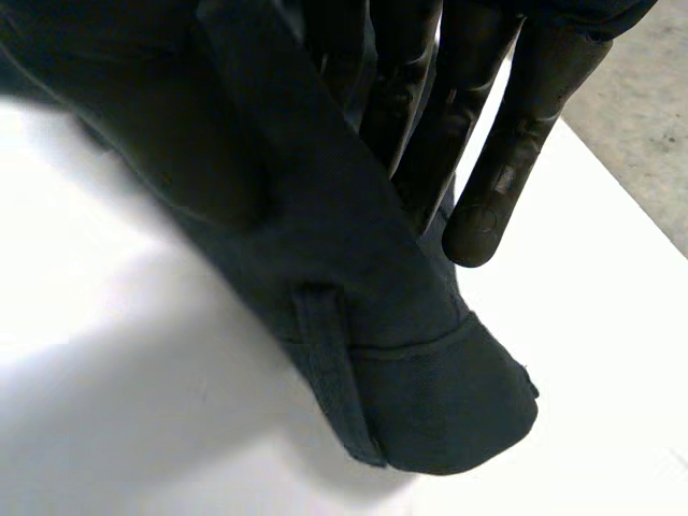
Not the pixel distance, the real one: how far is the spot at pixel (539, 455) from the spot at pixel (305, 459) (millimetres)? 130
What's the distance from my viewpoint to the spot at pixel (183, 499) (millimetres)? 130
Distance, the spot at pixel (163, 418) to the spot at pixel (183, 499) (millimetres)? 25
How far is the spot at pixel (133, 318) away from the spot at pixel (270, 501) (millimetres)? 78
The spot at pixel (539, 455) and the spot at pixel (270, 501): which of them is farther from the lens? spot at pixel (539, 455)
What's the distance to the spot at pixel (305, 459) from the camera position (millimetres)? 152
